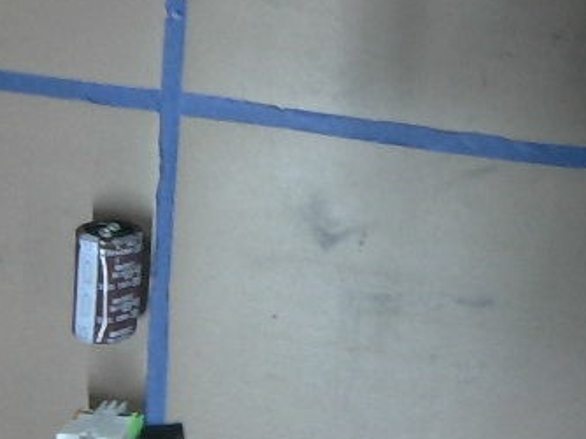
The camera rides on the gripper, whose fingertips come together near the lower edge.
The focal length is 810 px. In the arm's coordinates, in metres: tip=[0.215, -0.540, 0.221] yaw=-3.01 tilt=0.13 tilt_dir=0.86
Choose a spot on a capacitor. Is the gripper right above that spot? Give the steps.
Capacitor: at (107, 246)
Spot straight below the gripper: (437, 179)
Gap right in the picture ~ -0.149 m
Gap up in the picture ~ -0.028 m
Picture right, in the arm's axes = (cos(yaw), sin(yaw)) = (cos(-3.01), sin(-3.01)) = (-0.991, -0.131)
Picture up, in the arm's axes = (-sin(yaw), cos(yaw)) = (0.131, -0.991)
Move = gap right * picture right + gap up * picture up = -0.149 * (-0.991, -0.131) + (-0.028) * (0.131, -0.991) = (0.144, 0.047) m
Goal = tip + move = (0.215, -0.540) + (0.144, 0.047) = (0.359, -0.493) m
Distance to move = sqrt(0.144**2 + 0.047**2) = 0.151 m
Lined up (within 0.02 m)? 0.151 >= 0.02, so no
